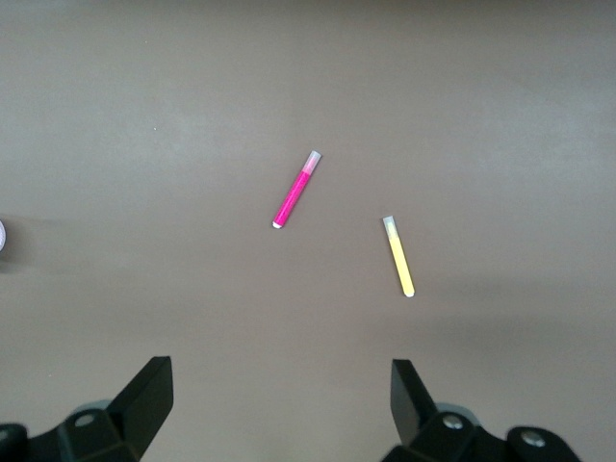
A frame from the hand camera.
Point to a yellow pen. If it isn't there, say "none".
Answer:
[399, 255]
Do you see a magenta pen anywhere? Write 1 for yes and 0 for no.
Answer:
1
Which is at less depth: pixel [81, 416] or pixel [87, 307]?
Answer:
pixel [81, 416]
